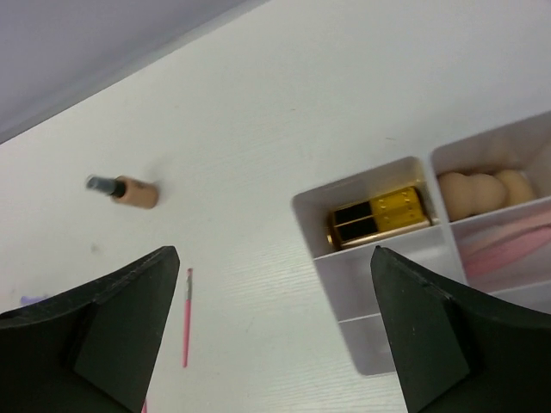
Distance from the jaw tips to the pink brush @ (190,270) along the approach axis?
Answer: approx. 136mm
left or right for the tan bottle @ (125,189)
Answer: left
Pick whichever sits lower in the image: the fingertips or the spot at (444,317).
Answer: the spot at (444,317)
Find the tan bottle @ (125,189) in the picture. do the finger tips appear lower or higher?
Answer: lower
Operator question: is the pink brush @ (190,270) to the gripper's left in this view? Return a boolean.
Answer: true
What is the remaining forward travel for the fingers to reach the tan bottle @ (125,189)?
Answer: approx. 209mm
